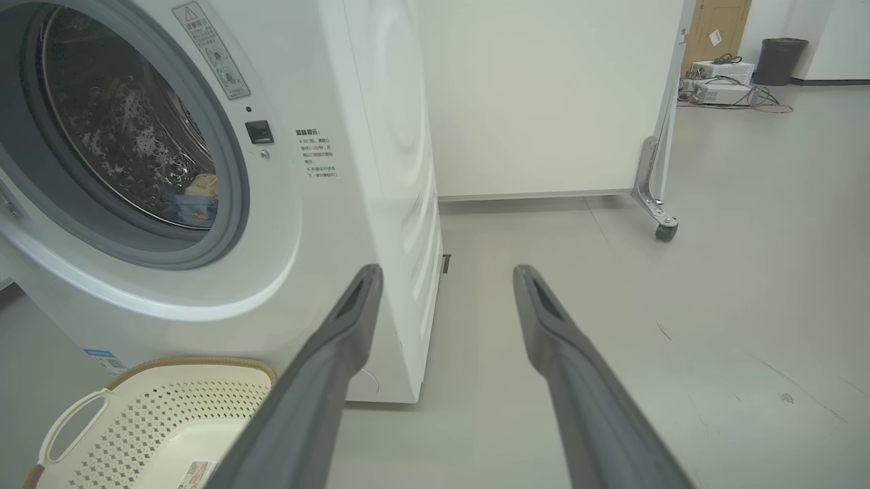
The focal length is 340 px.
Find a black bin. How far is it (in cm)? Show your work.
Location: (780, 49)
Endpoints: (775, 85), (786, 38)
Size in pixels = √((786 - 775)² + (85 - 38)²) = 48 px
Physical size ≈ 26.3 cm
Distance from the camera = focal length × physical size / size in pixels = 340 × 26.3 / 48 = 186.3 cm
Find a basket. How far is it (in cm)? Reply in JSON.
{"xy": [161, 432], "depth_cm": 54.5}
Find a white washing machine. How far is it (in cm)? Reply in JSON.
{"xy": [219, 177], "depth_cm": 35.0}
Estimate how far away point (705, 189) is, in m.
1.110
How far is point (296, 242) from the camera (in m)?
0.378
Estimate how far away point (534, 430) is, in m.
0.531
